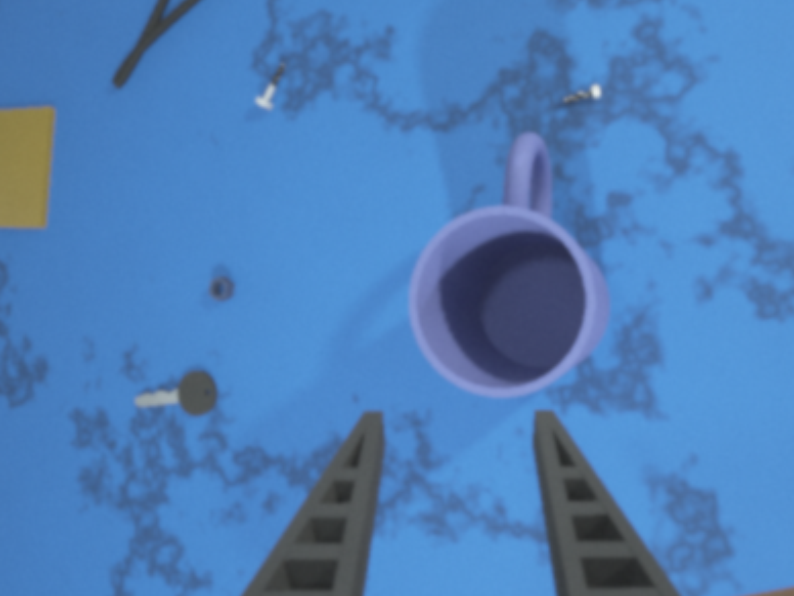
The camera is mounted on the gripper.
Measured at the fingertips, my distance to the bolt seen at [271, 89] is 273 mm.
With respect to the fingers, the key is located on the left.
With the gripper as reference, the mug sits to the right.
